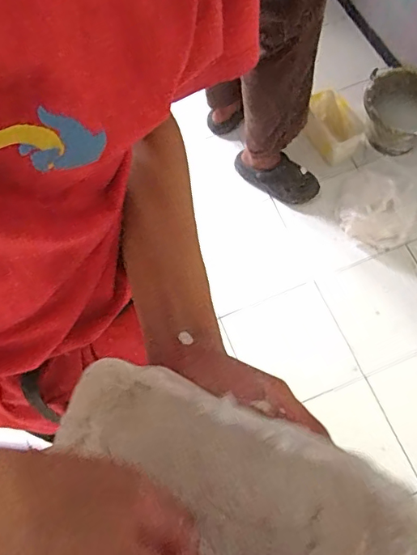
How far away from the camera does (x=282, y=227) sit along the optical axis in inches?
58.89

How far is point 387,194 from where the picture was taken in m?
1.353

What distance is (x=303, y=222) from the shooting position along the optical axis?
1.486 metres

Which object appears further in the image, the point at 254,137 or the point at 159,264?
the point at 254,137

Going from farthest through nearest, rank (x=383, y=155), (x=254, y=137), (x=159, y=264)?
(x=383, y=155) > (x=254, y=137) > (x=159, y=264)

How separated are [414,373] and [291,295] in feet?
1.327

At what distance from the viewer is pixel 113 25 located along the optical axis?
20.7 cm

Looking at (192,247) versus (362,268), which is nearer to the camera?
(192,247)

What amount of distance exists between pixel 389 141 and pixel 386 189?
0.652ft

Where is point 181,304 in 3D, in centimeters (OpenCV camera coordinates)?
(-1.8, 1.8, 31.7)

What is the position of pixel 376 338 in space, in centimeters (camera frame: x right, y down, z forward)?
(48.0, 17.4, 136.1)

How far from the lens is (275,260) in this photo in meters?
1.487

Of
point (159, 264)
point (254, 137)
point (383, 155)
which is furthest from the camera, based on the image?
point (383, 155)

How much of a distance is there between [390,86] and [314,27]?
52.1cm

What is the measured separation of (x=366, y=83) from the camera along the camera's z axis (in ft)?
4.767

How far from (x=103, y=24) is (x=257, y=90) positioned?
43.22 inches

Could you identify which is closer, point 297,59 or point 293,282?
point 297,59

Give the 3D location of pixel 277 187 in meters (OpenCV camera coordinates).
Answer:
(0.219, -0.287, 1.497)

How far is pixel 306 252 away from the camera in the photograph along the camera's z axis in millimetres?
1461

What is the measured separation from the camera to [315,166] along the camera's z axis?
4.823ft

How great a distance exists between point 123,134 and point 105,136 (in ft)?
0.045

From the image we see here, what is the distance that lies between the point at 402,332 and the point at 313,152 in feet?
2.078

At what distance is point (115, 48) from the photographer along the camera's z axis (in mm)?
214
